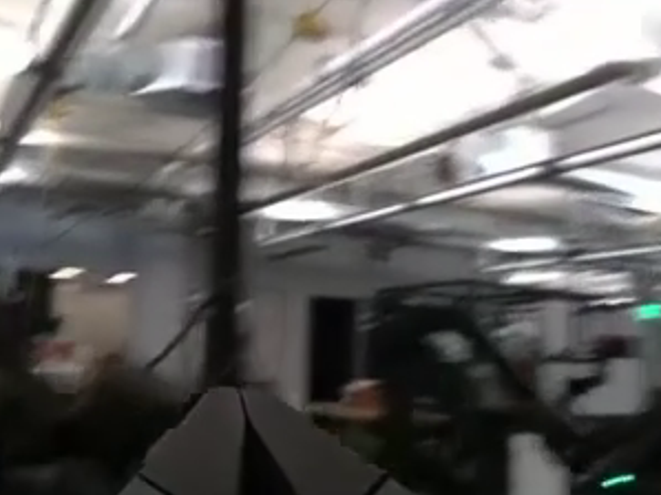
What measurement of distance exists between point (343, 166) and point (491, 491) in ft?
6.587

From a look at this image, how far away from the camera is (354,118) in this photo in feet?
13.033

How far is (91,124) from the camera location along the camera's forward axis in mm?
3968

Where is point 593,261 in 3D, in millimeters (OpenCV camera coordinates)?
(1577, 103, 4801)

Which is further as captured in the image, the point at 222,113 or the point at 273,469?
the point at 222,113

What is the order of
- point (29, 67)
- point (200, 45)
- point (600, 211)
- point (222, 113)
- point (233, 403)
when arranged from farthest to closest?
1. point (600, 211)
2. point (200, 45)
3. point (29, 67)
4. point (222, 113)
5. point (233, 403)

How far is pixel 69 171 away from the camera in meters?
4.314

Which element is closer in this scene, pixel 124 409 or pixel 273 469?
pixel 273 469

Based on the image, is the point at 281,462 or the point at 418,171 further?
the point at 418,171

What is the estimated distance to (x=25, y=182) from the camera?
4346mm

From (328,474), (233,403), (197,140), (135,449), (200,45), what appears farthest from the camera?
(197,140)

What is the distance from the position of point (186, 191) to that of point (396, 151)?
4.334 ft

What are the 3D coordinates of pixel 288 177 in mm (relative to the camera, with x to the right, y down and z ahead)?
(-278, -430, 4551)

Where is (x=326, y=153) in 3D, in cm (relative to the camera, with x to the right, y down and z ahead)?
(-4.6, -54.6, 433.0)

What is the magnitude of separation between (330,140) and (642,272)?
2.067 meters

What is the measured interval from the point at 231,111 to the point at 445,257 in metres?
4.478

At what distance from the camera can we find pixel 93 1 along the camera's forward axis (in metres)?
2.181

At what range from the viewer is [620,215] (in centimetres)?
474.2

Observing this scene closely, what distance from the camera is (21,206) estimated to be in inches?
173.39

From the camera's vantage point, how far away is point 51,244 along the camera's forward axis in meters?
4.432

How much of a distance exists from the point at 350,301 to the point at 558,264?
132.5cm

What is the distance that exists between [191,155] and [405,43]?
1.878 meters

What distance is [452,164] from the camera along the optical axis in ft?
14.547
